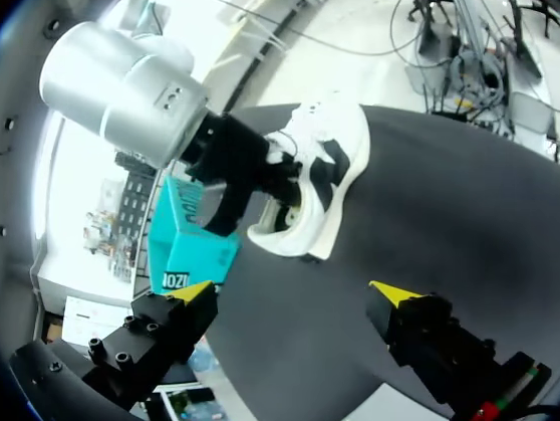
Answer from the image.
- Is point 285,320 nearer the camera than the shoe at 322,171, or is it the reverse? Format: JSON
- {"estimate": "shoe at 322,171"}
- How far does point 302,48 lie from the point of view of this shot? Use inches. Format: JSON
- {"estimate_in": 80.1}
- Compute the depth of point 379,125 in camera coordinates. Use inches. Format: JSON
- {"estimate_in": 11.8}
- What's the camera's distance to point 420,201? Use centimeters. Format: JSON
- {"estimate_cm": 23.2}
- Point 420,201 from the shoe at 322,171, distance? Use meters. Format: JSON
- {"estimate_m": 0.137}
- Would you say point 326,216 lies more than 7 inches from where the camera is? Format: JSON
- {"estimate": true}
